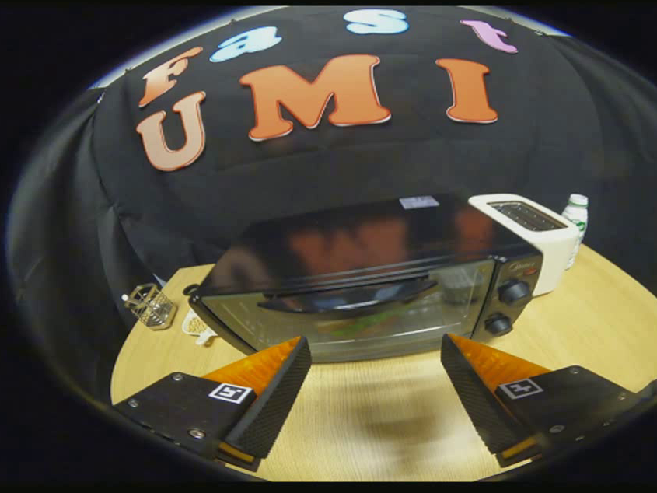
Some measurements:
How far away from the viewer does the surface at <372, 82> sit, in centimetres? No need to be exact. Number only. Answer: 47
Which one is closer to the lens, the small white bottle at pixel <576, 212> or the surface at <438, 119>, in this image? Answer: small white bottle at pixel <576, 212>
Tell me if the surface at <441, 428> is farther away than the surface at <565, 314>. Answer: No.
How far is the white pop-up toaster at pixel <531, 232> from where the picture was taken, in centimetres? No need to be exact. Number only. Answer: 28
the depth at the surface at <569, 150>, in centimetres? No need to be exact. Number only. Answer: 47
